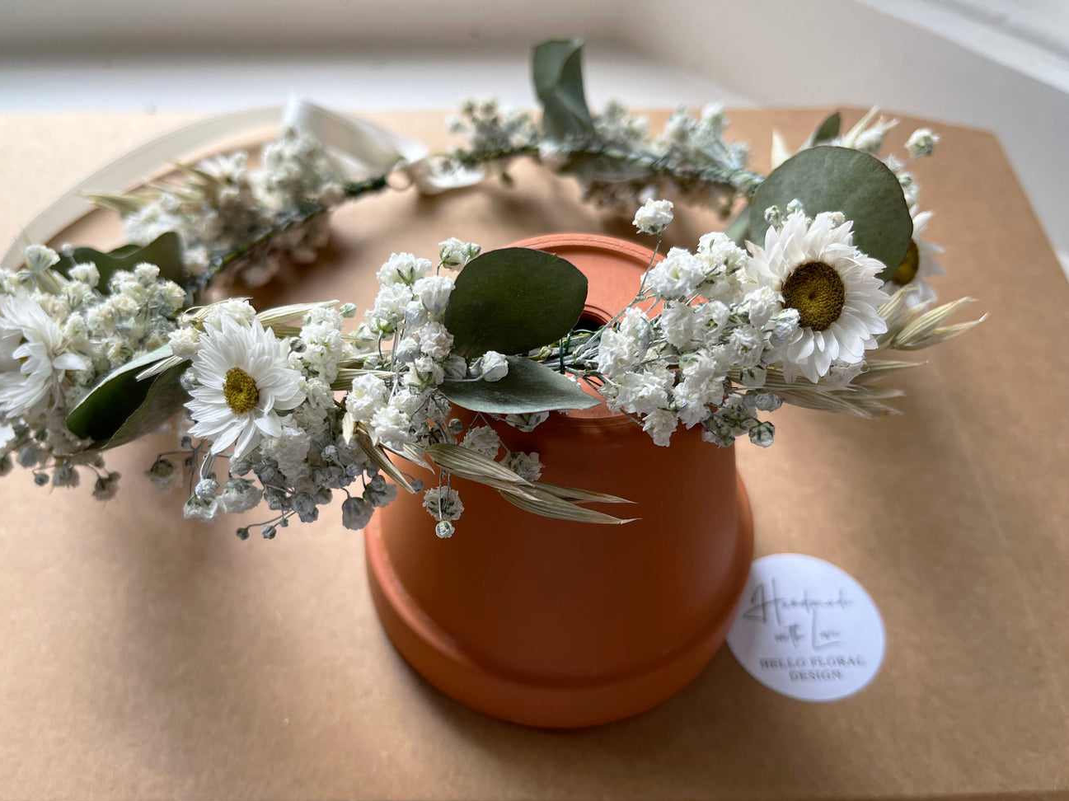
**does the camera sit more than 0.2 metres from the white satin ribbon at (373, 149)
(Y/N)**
Y

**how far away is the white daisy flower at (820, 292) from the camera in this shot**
0.230 metres

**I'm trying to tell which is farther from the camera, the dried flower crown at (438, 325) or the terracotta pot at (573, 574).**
the terracotta pot

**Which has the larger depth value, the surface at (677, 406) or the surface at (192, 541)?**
the surface at (192, 541)

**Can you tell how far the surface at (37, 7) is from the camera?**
0.511 metres

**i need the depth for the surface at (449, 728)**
0.313 metres

